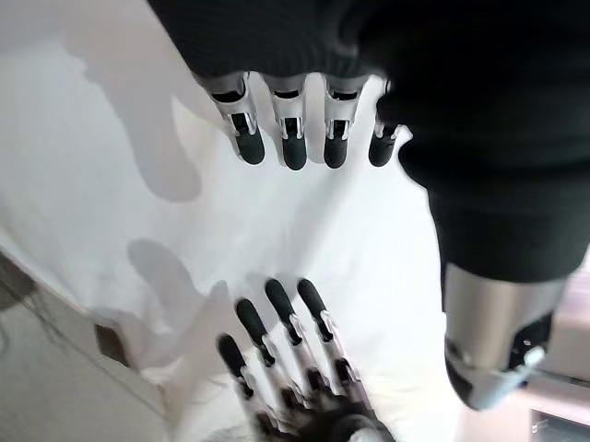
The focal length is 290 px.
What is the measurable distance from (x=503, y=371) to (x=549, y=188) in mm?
52

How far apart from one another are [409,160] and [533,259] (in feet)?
0.104

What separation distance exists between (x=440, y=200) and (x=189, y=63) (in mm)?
78

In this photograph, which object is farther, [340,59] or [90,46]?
[90,46]

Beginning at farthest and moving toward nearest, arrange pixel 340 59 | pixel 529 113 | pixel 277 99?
1. pixel 277 99
2. pixel 340 59
3. pixel 529 113

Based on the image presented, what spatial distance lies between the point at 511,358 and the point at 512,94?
64 millimetres

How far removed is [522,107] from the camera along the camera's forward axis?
0.044 meters

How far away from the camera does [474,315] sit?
0.072m

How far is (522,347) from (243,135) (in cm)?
13.9

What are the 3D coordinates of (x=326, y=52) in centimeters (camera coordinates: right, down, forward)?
(0.6, -4.2, 6.5)

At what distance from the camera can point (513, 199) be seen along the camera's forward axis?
0.169ft

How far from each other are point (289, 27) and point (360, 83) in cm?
6.3

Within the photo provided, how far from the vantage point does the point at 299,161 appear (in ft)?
0.625

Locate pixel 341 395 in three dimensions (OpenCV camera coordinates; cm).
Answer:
(2.6, 10.4, 19.0)

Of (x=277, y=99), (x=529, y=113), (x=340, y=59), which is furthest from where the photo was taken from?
(x=277, y=99)

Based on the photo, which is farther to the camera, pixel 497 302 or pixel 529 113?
pixel 497 302

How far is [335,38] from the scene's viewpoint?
60mm

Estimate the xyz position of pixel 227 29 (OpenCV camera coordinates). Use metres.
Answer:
(-0.017, -0.048, 0.067)

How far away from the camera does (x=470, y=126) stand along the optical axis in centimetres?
4.9

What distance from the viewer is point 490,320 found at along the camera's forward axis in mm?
70

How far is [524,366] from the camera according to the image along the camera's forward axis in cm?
7.3

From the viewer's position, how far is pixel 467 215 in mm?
61

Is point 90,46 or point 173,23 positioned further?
point 90,46
